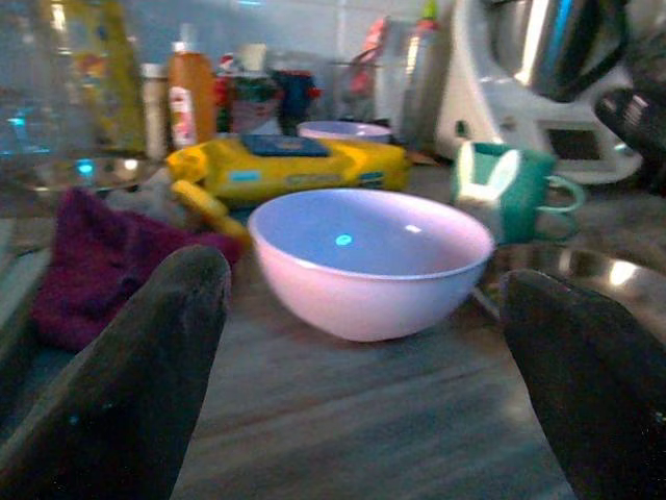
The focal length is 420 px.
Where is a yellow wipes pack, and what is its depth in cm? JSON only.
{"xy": [241, 177], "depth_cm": 38.7}
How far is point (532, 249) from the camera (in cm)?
32.2
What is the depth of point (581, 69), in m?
0.597
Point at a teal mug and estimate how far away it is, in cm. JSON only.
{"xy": [501, 182], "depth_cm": 32.5}
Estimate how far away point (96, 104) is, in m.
0.550
